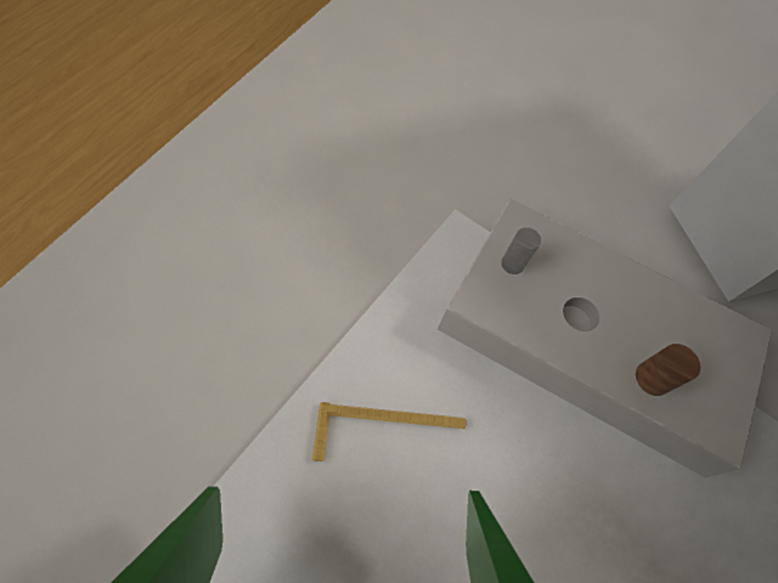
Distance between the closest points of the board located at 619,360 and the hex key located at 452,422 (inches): 0.9
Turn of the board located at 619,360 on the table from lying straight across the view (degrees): 29
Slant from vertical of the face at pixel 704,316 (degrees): 90
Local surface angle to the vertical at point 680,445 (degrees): 0
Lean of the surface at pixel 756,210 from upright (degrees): 0
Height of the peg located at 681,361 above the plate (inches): 0.6
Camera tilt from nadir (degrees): 27
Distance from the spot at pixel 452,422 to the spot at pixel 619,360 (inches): 2.0
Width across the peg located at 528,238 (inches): 0.3
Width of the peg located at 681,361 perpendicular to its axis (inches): 0.4
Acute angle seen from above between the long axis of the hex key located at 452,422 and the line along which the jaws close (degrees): 4
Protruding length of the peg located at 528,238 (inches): 0.6
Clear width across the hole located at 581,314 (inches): 0.5
